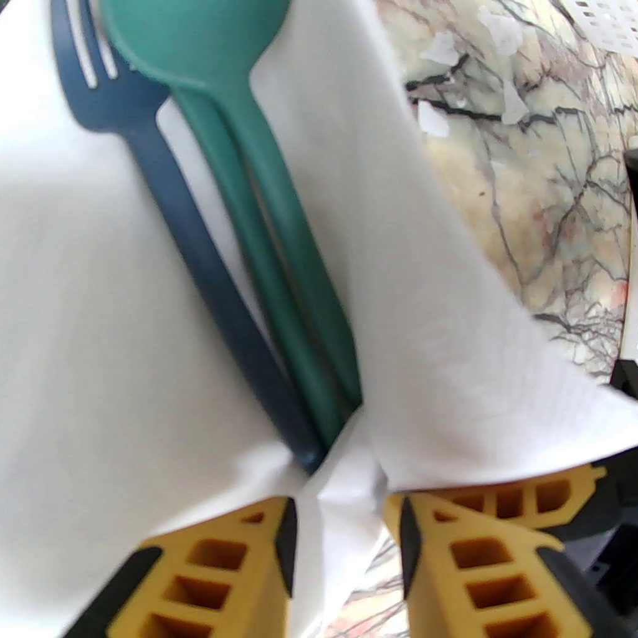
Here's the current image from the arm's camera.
Q1. In the direction the gripper is pointing, how far off is the dark blue fork located at <122, 104> (inches)?
A1. 0.8

Q2. How much should the hand move in the plane at right angles to the fingers to point right at the dark blue fork located at <122, 104> (inches)? Use signs: + is right and up.
A2. (-1.6, +3.5)

Q3. Right or left: which way to slide the gripper toward the napkin located at <128, 428>?
A3. left

Q4. Are the gripper and the teal spoon located at <233, 32> aligned to within 2 in? Yes or no?
A4. no

Q5. Please tell me if, in the camera image, the end effector must shift up or down to be aimed at the napkin located at <128, 428>.
A5. up

Q6. How far forward along the approach axis does the teal spoon located at <233, 32> sit relative to the gripper's fingertips (inches)?
A6. 1.3

